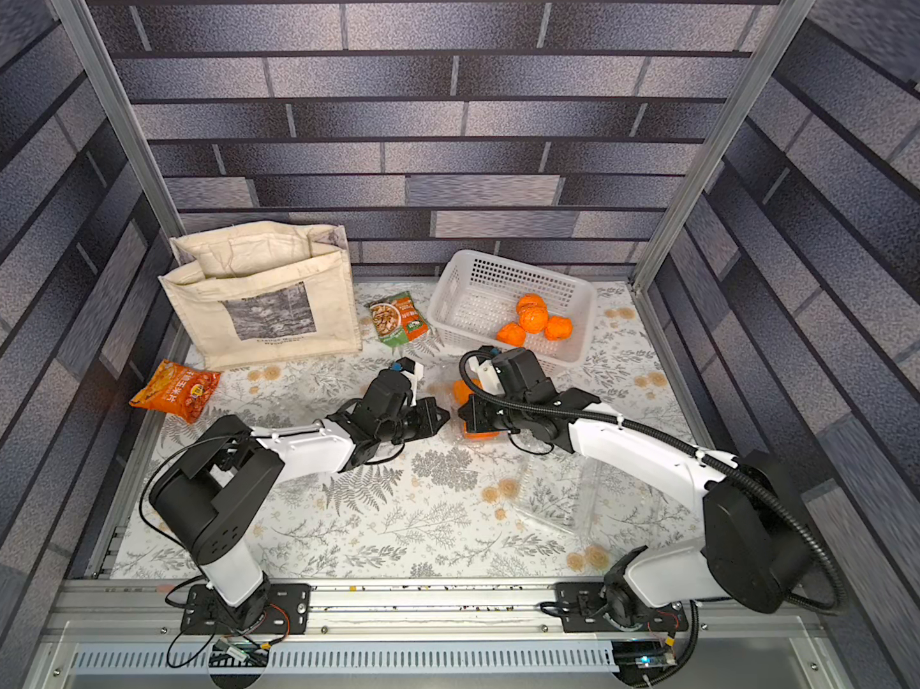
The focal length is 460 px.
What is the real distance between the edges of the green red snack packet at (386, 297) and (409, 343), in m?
0.134
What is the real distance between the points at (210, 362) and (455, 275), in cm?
61.8
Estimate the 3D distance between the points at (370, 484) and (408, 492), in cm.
7.4
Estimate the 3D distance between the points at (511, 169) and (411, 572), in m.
0.844
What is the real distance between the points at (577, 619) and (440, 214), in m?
0.860
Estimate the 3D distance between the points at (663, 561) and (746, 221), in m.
0.684
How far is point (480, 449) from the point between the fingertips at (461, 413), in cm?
11.6
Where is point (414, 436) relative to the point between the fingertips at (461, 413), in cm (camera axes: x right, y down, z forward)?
-9.2, 2.7, -6.7
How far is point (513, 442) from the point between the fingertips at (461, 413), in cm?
13.6
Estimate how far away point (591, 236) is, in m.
1.180
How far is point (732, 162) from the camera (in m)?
0.940
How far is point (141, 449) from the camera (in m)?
0.989
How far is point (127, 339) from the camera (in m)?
0.960
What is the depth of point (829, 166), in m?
0.719
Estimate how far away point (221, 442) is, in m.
0.498
